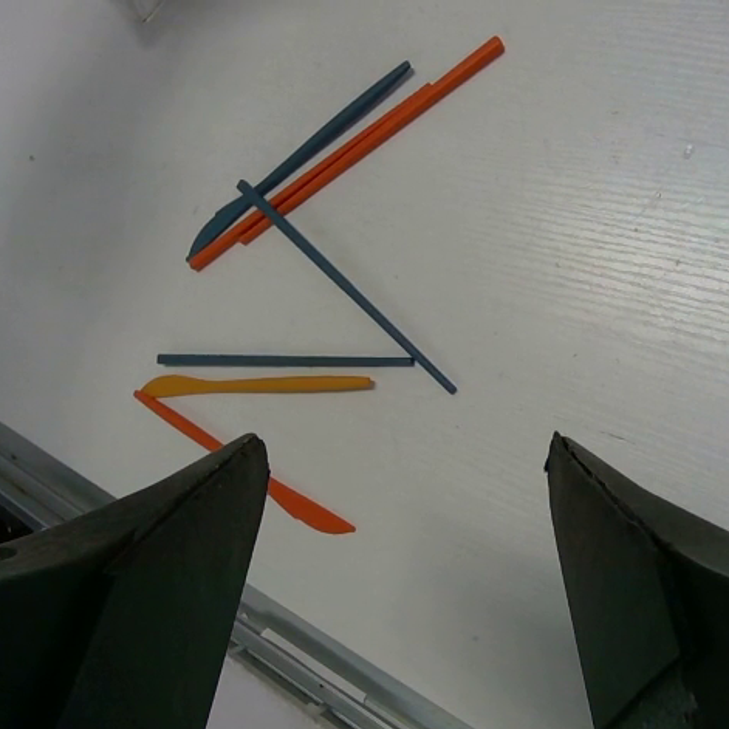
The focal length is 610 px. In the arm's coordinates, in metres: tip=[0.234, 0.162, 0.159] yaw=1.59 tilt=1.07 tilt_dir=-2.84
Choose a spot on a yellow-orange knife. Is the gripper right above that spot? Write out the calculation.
Yellow-orange knife: at (172, 386)
Spot straight below the gripper: (561, 450)
Error right in the picture ~ -0.254 m
Error up in the picture ~ 0.039 m
Picture right, in the arm's axes = (cos(yaw), sin(yaw)) = (cos(1.59), sin(1.59)) = (-0.019, 1.000)
Picture up, in the arm's axes = (-sin(yaw), cos(yaw)) = (-1.000, -0.019)
Move = error right * picture right + error up * picture up = -0.254 * (-0.019, 1.000) + 0.039 * (-1.000, -0.019) = (-0.034, -0.255) m
Goal = tip + move = (0.234, 0.162) + (-0.034, -0.255) = (0.200, -0.093) m
Length of the move = sqrt((-0.034)**2 + (-0.255)**2) = 0.257 m
Lined up (within 0.02 m)? 0.257 >= 0.02, so no
